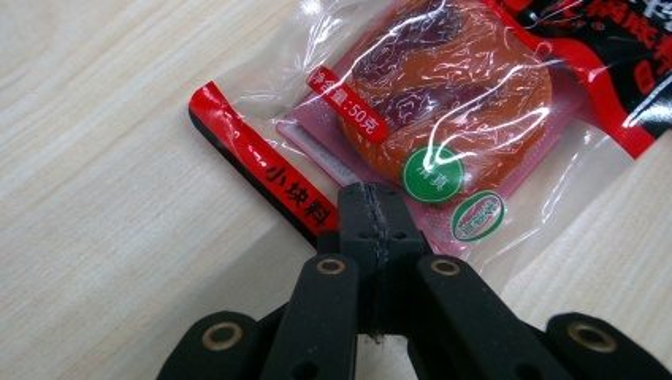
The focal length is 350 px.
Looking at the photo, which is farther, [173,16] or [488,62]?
[173,16]

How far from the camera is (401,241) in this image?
7.4cm

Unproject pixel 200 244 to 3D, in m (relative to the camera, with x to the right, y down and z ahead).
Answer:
(-0.043, 0.017, 0.109)

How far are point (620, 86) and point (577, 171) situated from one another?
0.035 metres

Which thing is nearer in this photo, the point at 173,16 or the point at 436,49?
the point at 436,49

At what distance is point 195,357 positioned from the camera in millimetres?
51

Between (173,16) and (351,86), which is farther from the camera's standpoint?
(173,16)

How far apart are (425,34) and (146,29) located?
9.8 centimetres

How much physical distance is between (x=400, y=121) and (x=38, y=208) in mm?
115

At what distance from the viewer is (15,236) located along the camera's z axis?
104mm

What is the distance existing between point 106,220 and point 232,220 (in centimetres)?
3.9

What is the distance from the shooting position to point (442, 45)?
0.105 metres

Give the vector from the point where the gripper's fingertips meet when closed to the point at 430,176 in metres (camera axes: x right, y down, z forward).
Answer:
(0.017, -0.011, -0.014)

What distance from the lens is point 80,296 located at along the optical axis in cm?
10.2

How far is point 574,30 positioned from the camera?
0.355 feet

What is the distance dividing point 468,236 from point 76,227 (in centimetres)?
11.7

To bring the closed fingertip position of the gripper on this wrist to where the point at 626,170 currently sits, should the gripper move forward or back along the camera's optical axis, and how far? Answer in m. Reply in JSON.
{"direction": "forward", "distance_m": 0.020}

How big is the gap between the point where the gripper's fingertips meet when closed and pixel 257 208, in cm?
3.6

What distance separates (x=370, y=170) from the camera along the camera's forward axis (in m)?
0.094

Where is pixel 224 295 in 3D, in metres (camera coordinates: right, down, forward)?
(-0.035, 0.033, 0.106)

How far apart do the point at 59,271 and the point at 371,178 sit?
0.097 m

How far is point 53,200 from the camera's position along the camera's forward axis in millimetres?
107

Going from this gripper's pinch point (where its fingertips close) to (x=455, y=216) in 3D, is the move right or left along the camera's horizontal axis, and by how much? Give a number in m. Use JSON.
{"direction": "right", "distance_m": 0.022}

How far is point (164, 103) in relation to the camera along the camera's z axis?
0.118 m

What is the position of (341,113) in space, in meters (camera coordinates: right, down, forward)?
(0.002, -0.024, 0.105)
